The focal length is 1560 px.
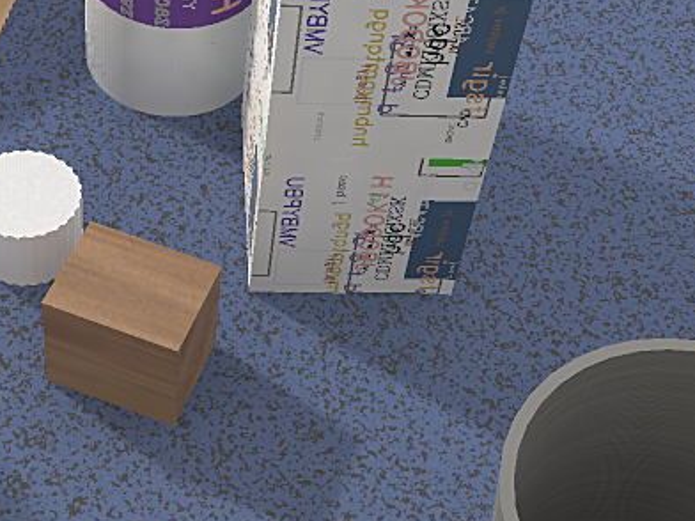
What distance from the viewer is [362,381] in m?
0.47

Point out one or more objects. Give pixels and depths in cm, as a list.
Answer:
- cap (23, 217): 46.4 cm
- block (132, 321): 42.7 cm

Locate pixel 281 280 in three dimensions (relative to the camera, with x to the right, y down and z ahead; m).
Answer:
(-0.020, 0.006, 0.482)

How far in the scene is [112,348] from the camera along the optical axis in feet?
1.42

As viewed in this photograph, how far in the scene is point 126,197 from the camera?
0.50 metres

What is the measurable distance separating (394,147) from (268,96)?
0.129ft

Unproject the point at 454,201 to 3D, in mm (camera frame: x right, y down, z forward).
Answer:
(31, -17, 458)

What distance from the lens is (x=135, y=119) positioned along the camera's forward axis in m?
0.53

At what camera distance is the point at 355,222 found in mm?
462

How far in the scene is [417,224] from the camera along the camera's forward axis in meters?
0.47

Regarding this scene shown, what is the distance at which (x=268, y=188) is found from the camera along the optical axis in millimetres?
448

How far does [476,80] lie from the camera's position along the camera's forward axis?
0.42 m
